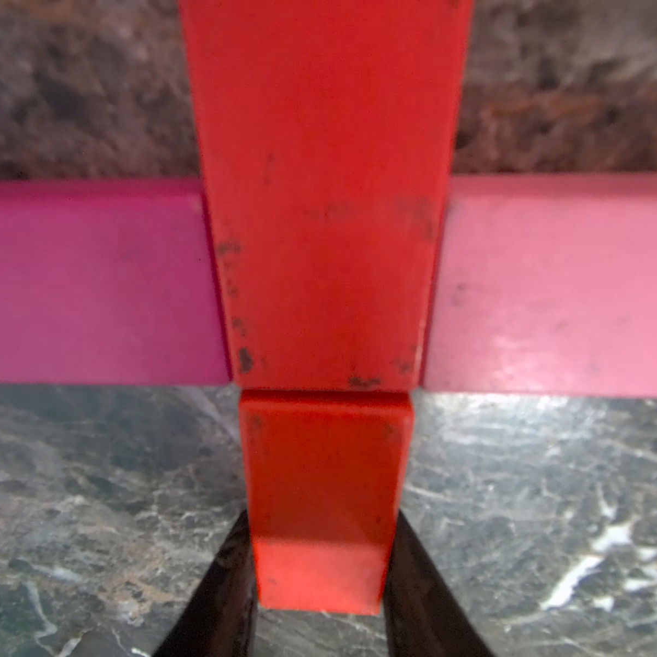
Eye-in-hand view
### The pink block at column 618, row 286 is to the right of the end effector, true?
yes

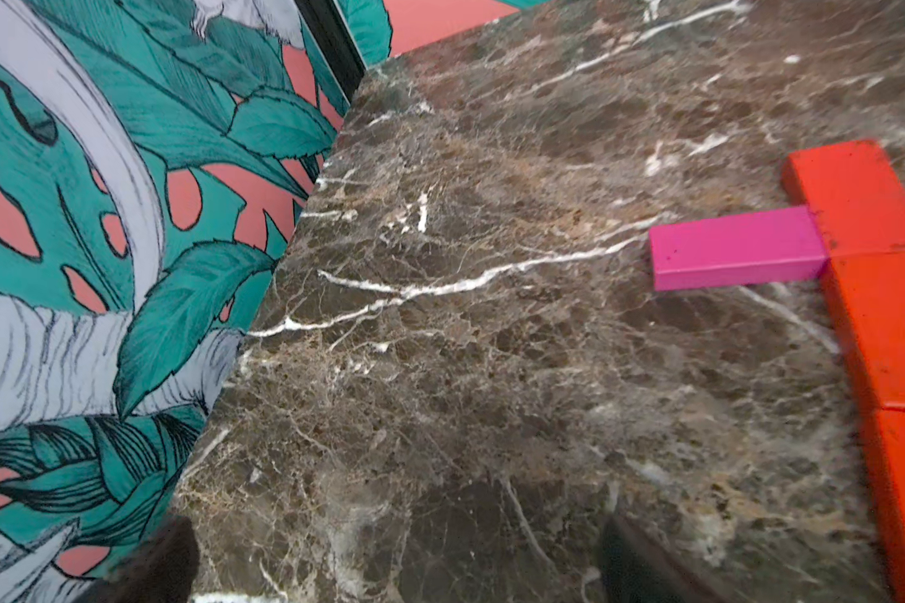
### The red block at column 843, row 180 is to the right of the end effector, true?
yes

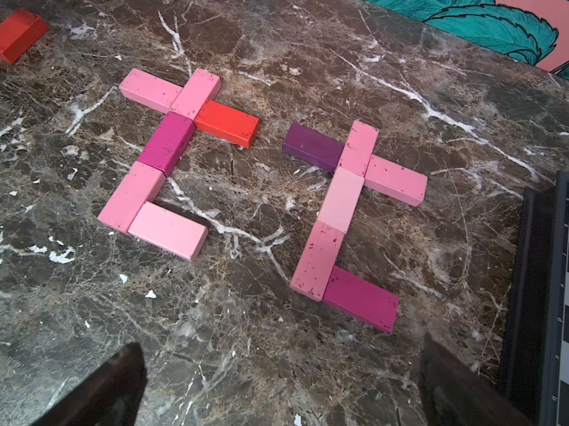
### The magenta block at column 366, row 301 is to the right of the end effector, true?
yes

